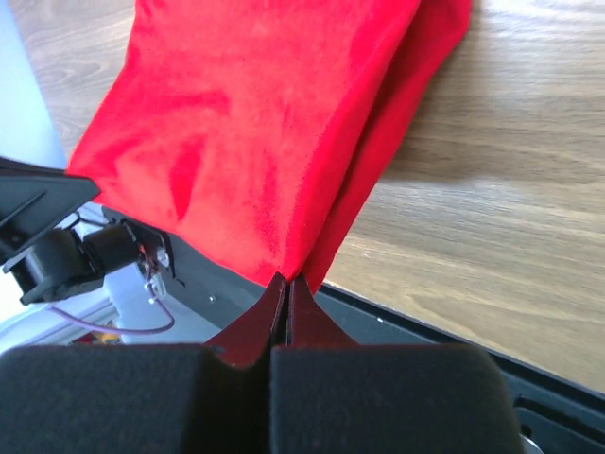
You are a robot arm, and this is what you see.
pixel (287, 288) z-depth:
5 in
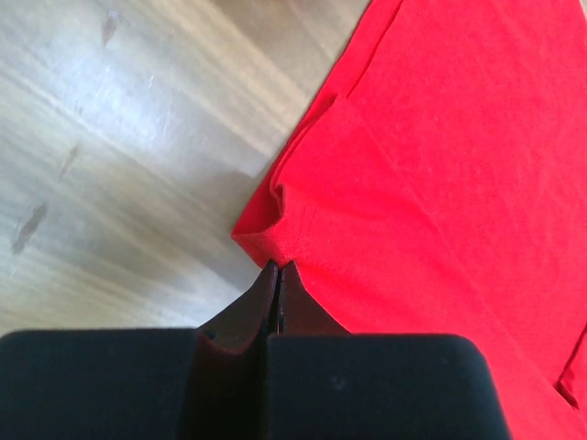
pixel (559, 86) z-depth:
12 in
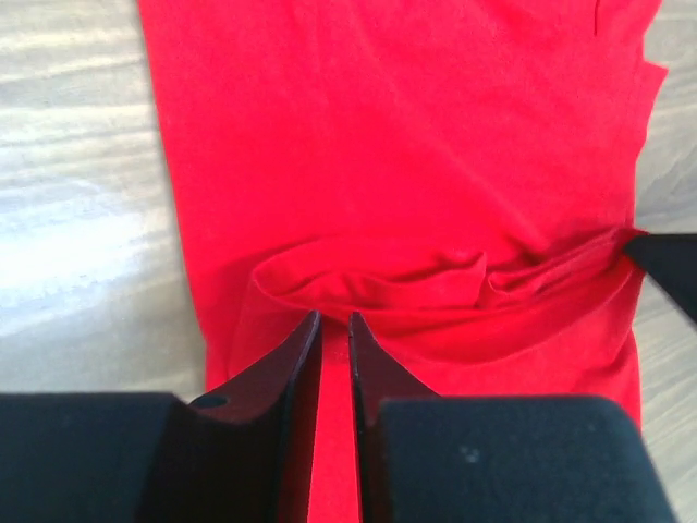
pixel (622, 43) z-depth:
9 in
